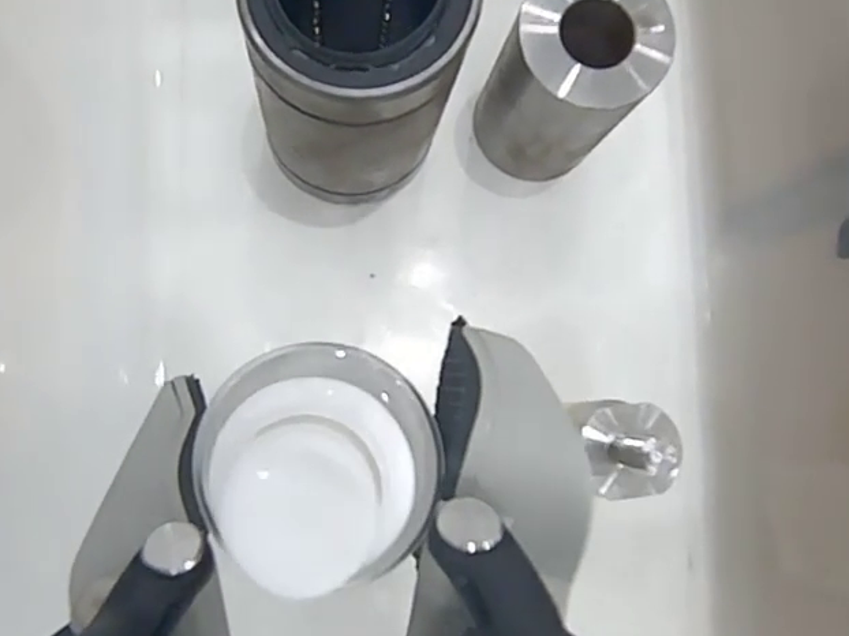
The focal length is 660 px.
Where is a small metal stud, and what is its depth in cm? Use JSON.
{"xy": [628, 448], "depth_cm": 15.0}
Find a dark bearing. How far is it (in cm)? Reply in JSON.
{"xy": [356, 55], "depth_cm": 13.0}
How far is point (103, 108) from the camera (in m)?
0.20
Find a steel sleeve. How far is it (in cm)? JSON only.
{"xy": [571, 71], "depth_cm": 14.9}
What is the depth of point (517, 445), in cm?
10.3
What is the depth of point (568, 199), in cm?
20.1
